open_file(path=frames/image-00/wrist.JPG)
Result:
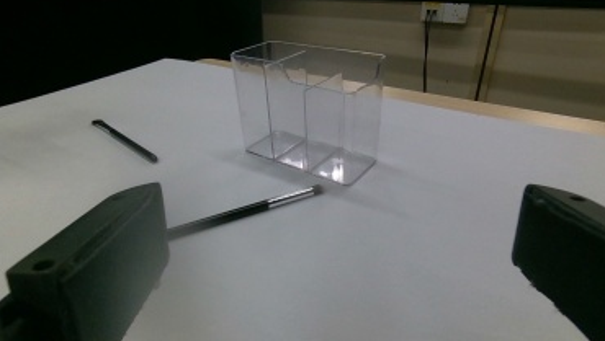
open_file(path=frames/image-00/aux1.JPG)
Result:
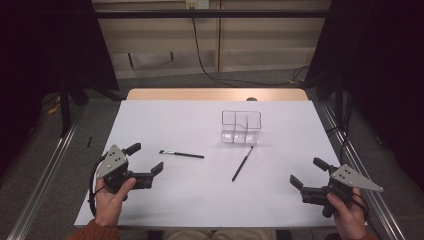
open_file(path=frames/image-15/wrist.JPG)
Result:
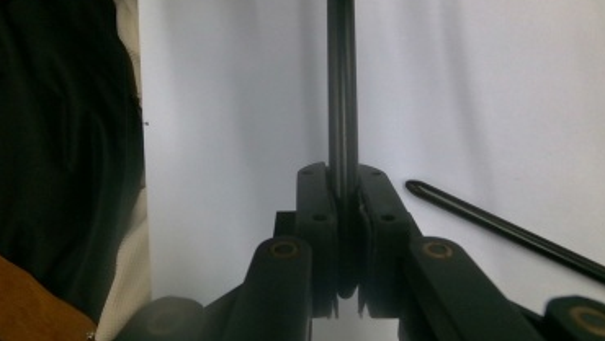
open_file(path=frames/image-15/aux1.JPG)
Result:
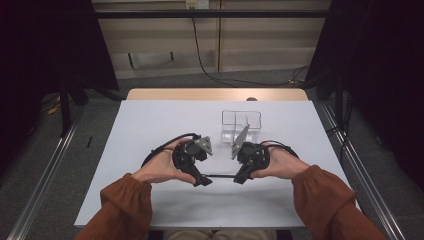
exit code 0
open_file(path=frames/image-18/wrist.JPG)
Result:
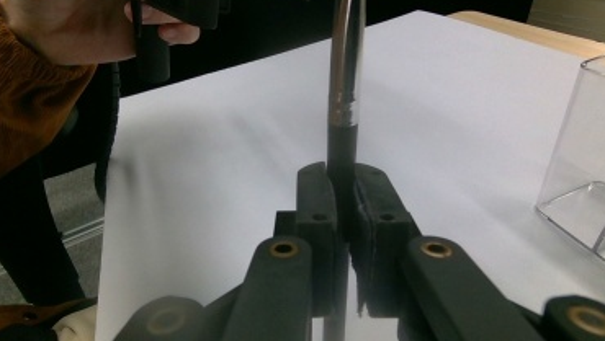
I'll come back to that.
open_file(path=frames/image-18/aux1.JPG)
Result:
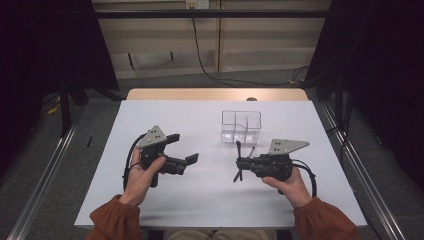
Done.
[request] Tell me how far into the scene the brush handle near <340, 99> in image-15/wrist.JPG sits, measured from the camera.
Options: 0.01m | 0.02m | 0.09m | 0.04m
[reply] 0.09m
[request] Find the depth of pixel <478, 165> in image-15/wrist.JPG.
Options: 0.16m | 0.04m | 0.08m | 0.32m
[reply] 0.16m
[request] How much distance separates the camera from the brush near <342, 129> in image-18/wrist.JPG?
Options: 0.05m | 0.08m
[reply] 0.08m
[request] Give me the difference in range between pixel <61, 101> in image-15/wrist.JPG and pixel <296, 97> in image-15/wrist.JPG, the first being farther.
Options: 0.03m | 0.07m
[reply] 0.07m
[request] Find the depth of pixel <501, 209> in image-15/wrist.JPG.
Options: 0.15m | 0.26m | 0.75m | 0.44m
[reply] 0.15m
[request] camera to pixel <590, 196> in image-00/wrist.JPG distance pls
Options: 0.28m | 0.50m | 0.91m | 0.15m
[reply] 0.28m
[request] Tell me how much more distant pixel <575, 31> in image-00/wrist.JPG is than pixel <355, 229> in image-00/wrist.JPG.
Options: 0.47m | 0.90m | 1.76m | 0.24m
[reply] 0.90m
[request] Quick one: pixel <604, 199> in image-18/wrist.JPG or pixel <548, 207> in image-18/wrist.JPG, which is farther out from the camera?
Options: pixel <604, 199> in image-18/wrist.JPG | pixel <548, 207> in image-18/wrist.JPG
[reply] pixel <548, 207> in image-18/wrist.JPG
